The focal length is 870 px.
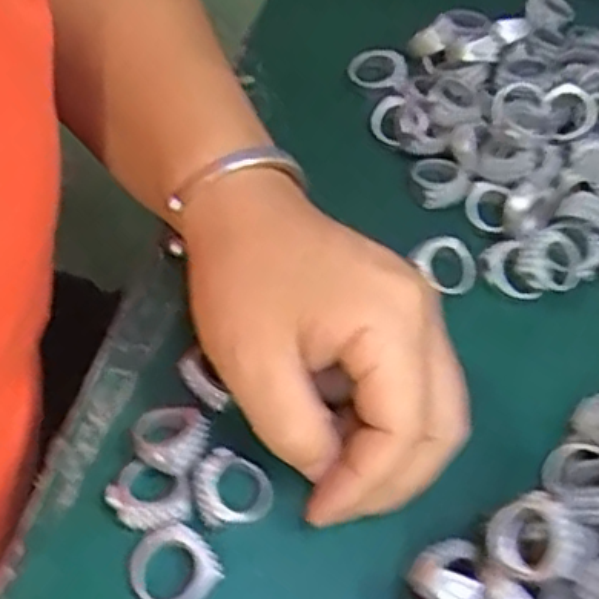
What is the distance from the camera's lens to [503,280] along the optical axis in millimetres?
342

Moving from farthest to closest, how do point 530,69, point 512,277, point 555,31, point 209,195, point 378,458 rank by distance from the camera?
1. point 555,31
2. point 530,69
3. point 512,277
4. point 209,195
5. point 378,458

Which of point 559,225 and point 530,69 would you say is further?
point 530,69

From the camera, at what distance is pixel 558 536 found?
24.6cm

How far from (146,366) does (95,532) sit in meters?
0.061

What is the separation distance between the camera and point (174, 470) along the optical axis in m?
0.280

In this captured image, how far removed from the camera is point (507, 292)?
13.50 inches

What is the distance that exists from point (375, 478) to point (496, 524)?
0.129 feet

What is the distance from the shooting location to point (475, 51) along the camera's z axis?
0.387 meters

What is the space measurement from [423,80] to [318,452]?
203 millimetres

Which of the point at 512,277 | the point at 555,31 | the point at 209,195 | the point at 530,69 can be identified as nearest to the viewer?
the point at 209,195

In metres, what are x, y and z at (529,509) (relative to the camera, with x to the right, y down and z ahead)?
(0.067, 0.061, 0.257)

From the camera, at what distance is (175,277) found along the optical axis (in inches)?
12.66

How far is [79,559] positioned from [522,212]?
0.698ft

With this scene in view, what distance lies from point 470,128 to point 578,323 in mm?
95

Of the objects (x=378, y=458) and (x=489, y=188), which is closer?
(x=378, y=458)

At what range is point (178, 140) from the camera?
0.296 meters

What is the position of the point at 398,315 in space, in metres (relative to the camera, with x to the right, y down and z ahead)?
(0.029, 0.005, 0.253)

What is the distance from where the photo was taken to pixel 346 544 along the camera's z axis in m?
0.283

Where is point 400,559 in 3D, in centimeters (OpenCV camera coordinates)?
(3.2, 8.3, 28.0)

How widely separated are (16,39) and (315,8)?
14.14 inches

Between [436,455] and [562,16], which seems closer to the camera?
[436,455]

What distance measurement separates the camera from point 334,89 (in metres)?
0.593
